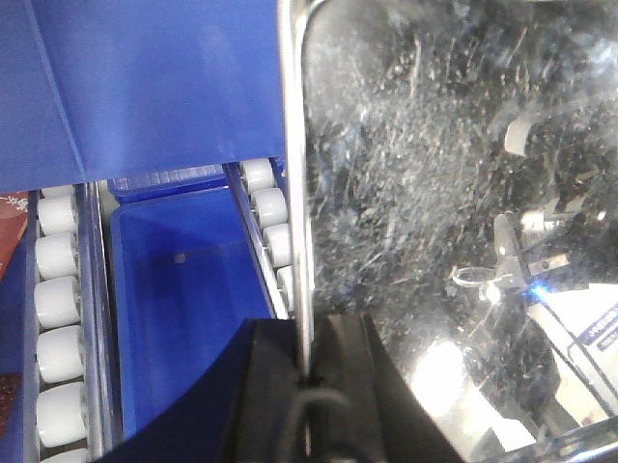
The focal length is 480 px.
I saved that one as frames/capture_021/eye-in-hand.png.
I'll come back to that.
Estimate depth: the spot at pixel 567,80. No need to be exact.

15 centimetres

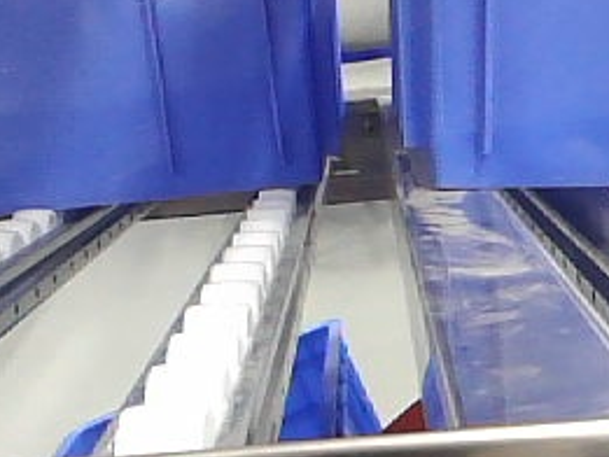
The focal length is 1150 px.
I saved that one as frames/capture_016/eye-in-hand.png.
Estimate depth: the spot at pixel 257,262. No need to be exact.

50 centimetres

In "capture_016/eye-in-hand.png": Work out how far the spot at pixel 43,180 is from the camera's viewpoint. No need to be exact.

69 centimetres

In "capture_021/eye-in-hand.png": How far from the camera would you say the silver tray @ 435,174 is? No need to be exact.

15 centimetres

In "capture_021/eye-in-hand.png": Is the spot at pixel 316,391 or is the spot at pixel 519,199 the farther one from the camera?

the spot at pixel 519,199

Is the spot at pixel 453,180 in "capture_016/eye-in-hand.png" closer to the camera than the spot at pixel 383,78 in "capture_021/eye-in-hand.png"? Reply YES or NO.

NO

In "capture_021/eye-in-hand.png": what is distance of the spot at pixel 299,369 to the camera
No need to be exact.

10 centimetres

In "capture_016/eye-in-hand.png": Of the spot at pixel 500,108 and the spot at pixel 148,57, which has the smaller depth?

the spot at pixel 500,108

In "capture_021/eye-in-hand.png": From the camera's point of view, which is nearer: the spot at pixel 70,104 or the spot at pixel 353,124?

the spot at pixel 353,124

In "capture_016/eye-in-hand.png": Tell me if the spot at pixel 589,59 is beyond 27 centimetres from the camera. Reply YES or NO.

YES

